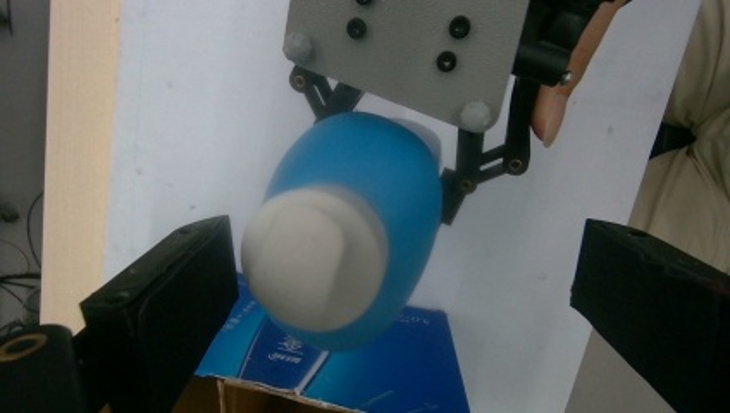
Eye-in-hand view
Is the width of the white cap seen at (315, 240) above 0.02 meters? (Y/N)
Y
How much distance separates the camera from the white cap seen at (315, 240)? Measure in metres. Leave out the unit.
0.077
